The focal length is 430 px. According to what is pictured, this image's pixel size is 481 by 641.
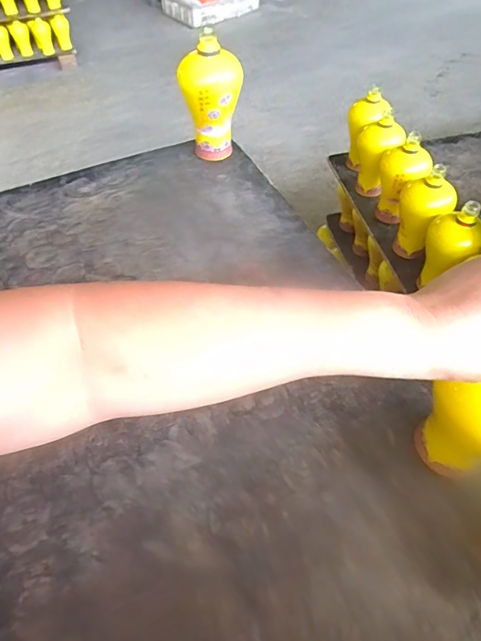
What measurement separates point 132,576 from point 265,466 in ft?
0.547

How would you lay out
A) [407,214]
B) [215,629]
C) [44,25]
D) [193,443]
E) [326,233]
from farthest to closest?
[44,25], [326,233], [407,214], [193,443], [215,629]

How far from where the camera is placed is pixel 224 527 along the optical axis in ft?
1.425

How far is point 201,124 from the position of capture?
76.3 cm

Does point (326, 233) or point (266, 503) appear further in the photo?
point (326, 233)

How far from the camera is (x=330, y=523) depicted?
0.427 metres

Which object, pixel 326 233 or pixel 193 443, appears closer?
pixel 193 443

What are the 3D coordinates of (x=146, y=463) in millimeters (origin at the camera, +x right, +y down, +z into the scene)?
(-105, 160, 476)

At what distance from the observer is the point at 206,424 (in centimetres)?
50.5

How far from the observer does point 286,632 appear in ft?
1.228

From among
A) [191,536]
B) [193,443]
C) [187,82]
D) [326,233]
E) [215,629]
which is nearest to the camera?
[215,629]

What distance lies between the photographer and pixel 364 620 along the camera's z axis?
0.379 meters

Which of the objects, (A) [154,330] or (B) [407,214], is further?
(B) [407,214]

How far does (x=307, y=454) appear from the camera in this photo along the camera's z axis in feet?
1.566

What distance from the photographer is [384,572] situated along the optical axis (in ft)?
1.303

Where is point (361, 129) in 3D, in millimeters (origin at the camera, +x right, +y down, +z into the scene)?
(290, -460, 1026)

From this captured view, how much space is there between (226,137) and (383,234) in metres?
0.461

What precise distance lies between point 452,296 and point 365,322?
60mm

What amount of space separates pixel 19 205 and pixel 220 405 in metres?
0.517

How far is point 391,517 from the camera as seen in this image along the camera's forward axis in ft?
1.394

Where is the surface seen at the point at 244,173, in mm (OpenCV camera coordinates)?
(7, -277, 801)

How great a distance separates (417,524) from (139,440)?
30.7 cm

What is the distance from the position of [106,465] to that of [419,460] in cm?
34.2
